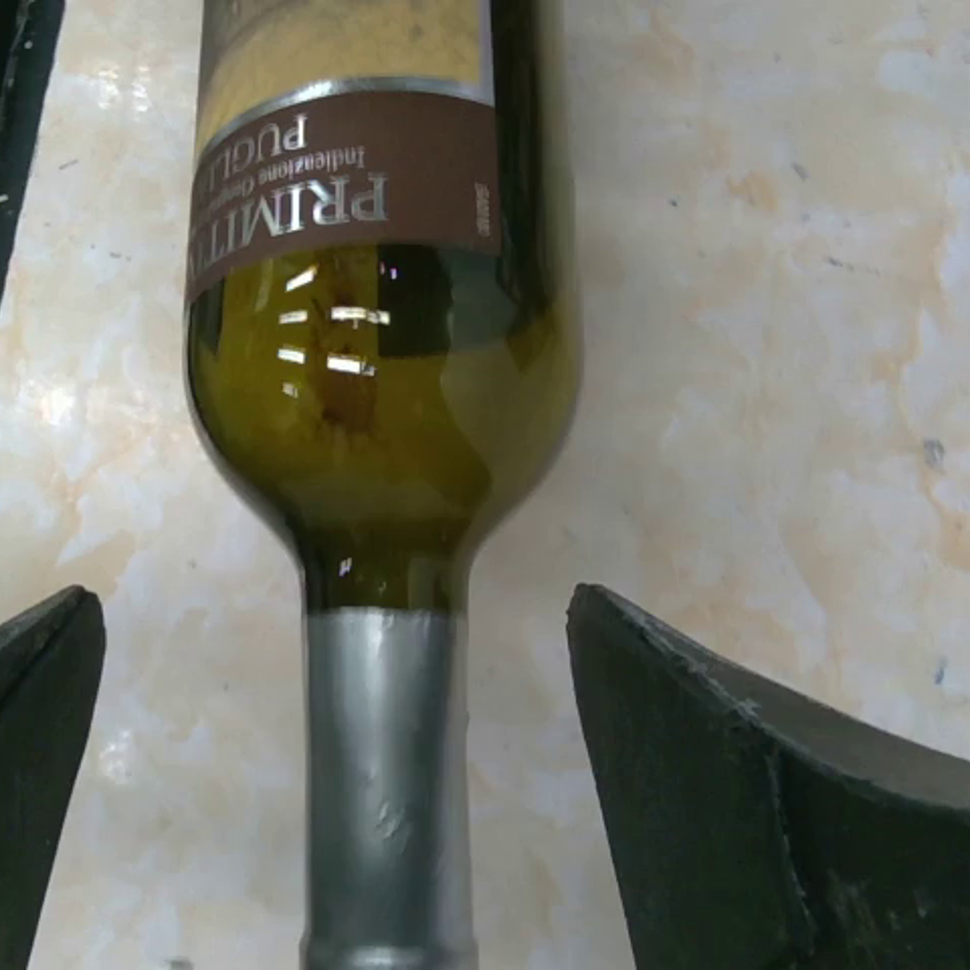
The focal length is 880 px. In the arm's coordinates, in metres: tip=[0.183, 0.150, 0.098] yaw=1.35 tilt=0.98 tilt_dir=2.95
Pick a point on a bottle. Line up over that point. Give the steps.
Bottle: pixel (378, 302)
Going straight down, the gripper lands at: (335, 611)
Offset right in the image ≈ 0.008 m
Offset up in the image ≈ 0.047 m
Image right, in the arm's axes = (cos(yaw), sin(yaw)) = (cos(1.35), sin(1.35)) = (0.219, 0.976)
Image up, in the arm's axes = (-sin(yaw), cos(yaw)) = (-0.976, 0.219)
Move = offset right × image right + offset up × image up = 0.008 × (0.219, 0.976) + 0.047 × (-0.976, 0.219) = (-0.044, 0.018) m
New position = tip + move = (0.183, 0.150) + (-0.044, 0.018) = (0.139, 0.168) m
Length of the move = √((-0.044)² + 0.018²) = 0.048 m
Lined up before moving (within 0.02 m)? 0.048 ≥ 0.02, so no
